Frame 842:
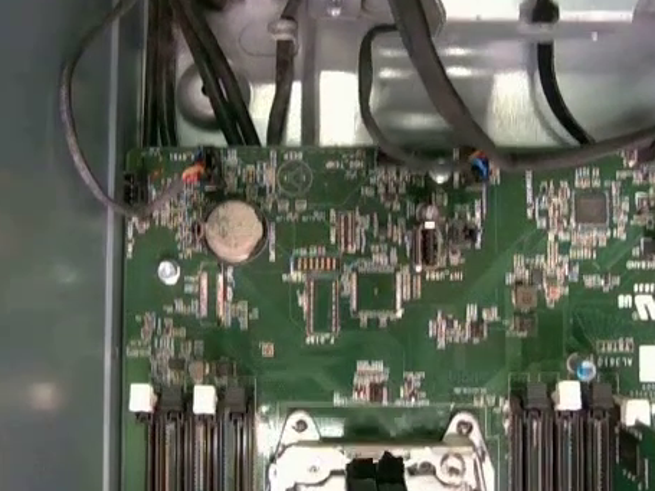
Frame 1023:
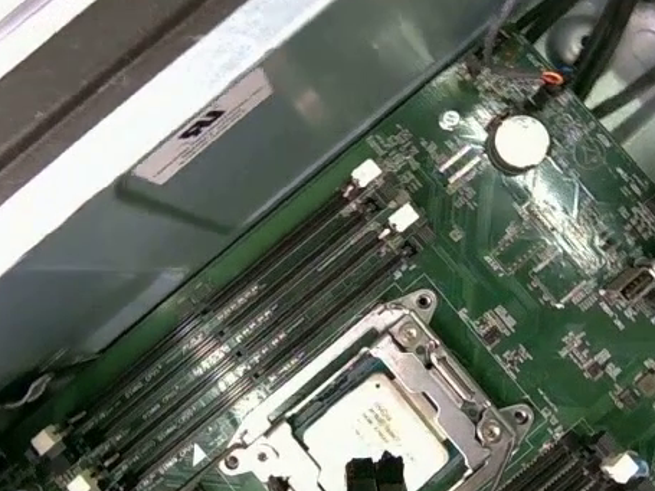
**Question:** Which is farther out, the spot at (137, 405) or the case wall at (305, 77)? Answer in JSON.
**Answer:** {"answer": "spot at (137, 405)"}

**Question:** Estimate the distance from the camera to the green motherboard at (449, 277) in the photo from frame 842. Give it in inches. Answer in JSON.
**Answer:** {"answer_in": 7.7}

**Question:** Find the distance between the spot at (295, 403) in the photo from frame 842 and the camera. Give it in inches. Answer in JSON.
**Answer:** {"answer_in": 7.7}

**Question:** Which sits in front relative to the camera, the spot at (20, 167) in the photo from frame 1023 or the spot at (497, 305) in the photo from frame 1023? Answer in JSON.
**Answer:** {"answer": "spot at (20, 167) in the photo from frame 1023"}

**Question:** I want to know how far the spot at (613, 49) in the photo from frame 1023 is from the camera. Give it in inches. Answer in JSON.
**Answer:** {"answer_in": 8.9}

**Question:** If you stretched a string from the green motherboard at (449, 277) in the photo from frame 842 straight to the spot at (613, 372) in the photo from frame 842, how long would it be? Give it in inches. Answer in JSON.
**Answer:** {"answer_in": 2.5}

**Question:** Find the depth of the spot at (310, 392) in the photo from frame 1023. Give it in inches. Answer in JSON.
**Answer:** {"answer_in": 8.4}

